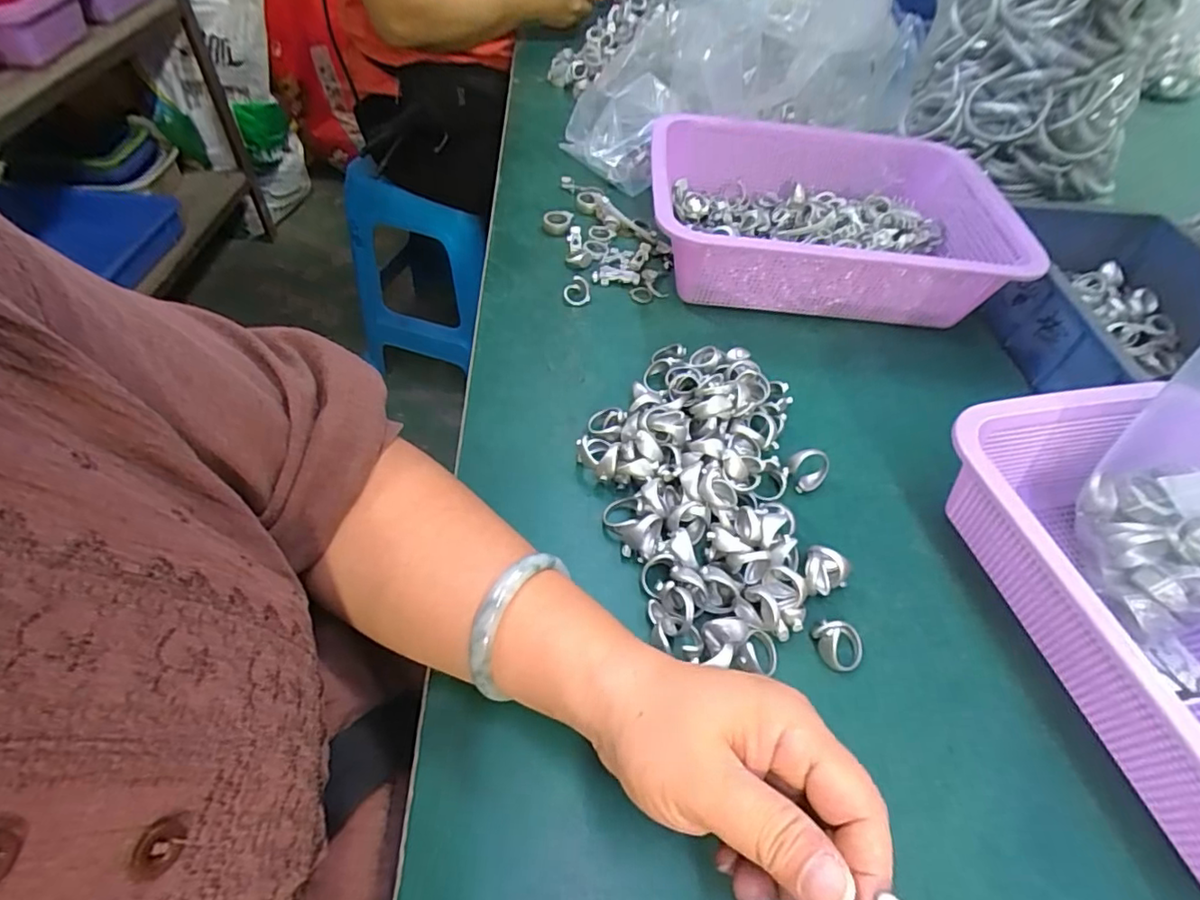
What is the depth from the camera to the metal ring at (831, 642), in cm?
30.6
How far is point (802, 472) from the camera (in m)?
0.37
